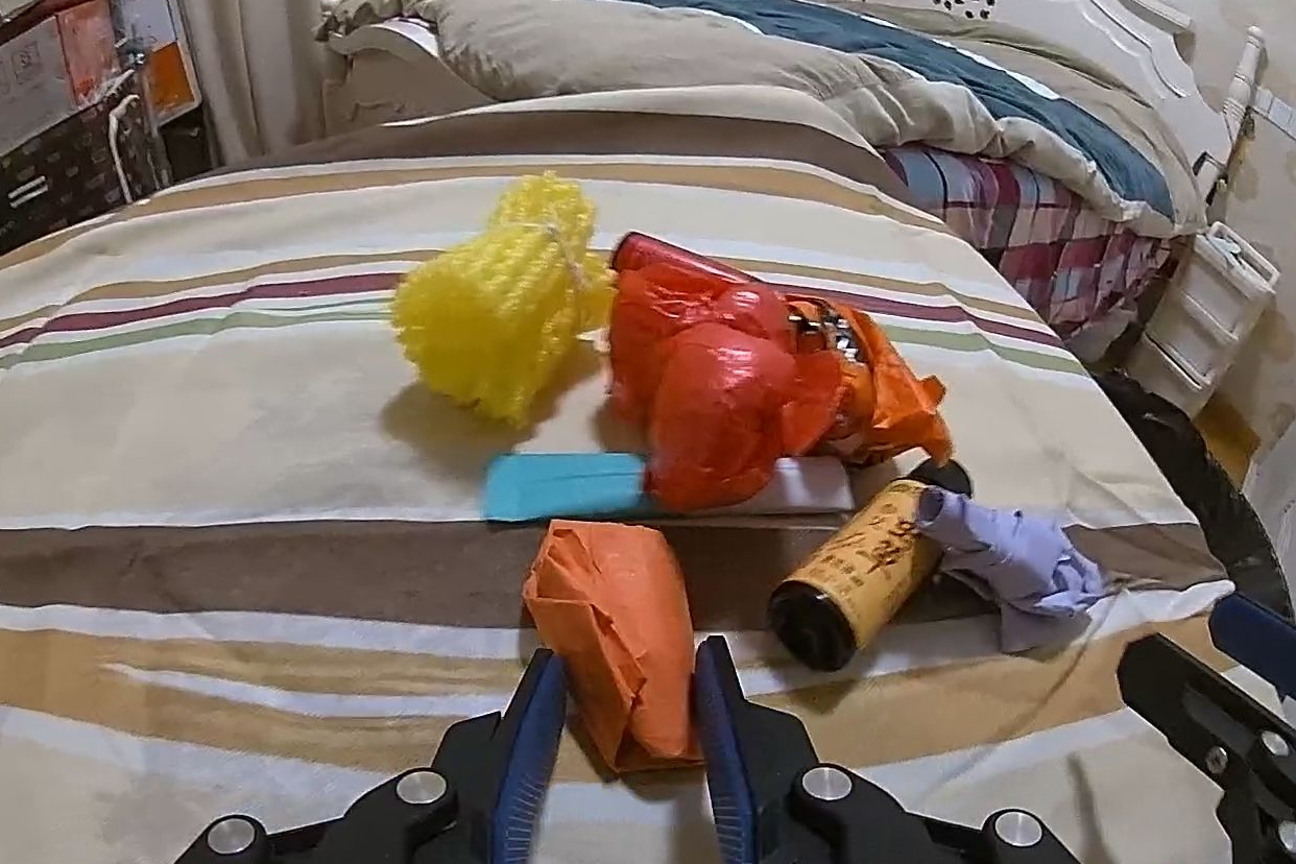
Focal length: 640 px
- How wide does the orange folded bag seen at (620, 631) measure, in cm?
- 2.7 cm
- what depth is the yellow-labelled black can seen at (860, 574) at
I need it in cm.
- 12.8 cm
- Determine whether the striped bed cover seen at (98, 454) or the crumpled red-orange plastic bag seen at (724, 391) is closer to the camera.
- the crumpled red-orange plastic bag
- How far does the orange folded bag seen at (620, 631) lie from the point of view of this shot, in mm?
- 119 mm
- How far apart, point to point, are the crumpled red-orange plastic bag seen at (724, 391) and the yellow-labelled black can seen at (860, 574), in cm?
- 4.8 cm
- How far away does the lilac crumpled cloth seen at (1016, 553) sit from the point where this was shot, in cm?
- 13.1 cm
